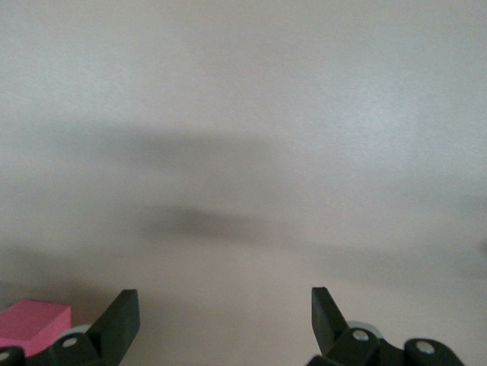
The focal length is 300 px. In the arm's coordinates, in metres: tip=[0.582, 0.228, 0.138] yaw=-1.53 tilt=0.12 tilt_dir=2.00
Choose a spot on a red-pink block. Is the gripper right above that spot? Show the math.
Red-pink block: at (31, 324)
Where the gripper would land: (248, 220)
Offset right in the picture ≈ -0.218 m
Offset up in the picture ≈ -0.101 m
Picture right, in the arm's axes = (cos(yaw), sin(yaw)) = (cos(-1.53), sin(-1.53)) = (0.041, -0.999)
Picture up, in the arm's axes = (-sin(yaw), cos(yaw)) = (0.999, 0.041)
Move = offset right × picture right + offset up × picture up = -0.218 × (0.041, -0.999) + (-0.101) × (0.999, 0.041) = (-0.110, 0.214) m
Target = tip + move = (0.582, 0.228) + (-0.110, 0.214) = (0.472, 0.442) m
Length of the move = √((-0.110)² + 0.214²) = 0.241 m
Lined up (within 0.02 m)? 0.241 ≥ 0.02, so no
